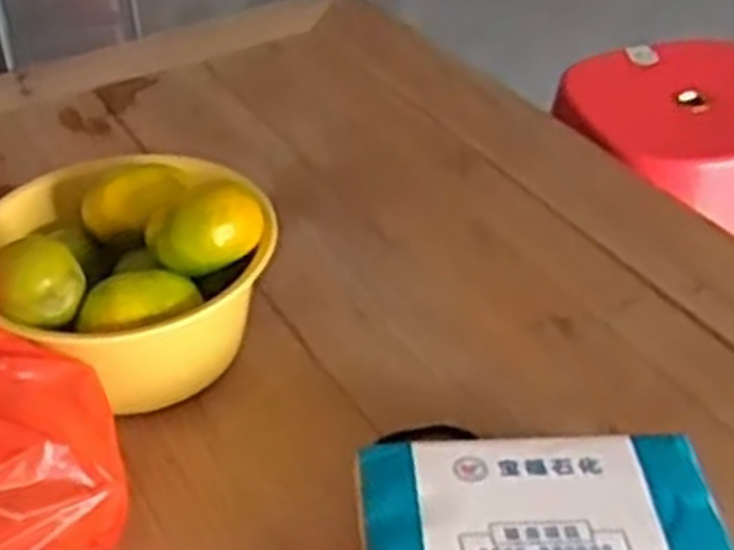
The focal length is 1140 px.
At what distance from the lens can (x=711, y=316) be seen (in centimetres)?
72.4

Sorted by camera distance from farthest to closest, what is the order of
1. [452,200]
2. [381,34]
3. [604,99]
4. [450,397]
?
[604,99] → [381,34] → [452,200] → [450,397]

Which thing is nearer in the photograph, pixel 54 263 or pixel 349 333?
pixel 54 263

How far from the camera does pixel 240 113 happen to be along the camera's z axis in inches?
37.44

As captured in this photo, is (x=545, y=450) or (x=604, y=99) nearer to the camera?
(x=545, y=450)

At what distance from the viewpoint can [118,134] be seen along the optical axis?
36.82 inches

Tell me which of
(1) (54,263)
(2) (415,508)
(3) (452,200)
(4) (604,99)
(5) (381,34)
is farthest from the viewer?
(4) (604,99)

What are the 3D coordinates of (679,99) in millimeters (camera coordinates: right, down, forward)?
(359, -206, 1402)

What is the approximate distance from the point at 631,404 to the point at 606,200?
8.20 inches

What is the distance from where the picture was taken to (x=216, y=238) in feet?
2.073

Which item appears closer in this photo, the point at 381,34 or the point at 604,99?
the point at 381,34

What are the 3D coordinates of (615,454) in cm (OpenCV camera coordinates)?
(11.3, 8.4, 55.6)

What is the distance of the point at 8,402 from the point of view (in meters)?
0.547

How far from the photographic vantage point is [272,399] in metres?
0.673

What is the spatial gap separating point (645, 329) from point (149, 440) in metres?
0.302

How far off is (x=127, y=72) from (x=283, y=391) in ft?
1.497

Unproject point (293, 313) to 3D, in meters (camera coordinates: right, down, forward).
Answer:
(-0.048, 0.025, 0.740)

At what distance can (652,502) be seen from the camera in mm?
534

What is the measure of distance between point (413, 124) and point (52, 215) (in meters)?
0.332

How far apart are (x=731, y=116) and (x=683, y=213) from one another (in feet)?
2.017

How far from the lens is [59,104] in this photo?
0.980 metres

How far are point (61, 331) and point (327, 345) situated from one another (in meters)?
0.176

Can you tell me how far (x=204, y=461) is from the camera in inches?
24.88
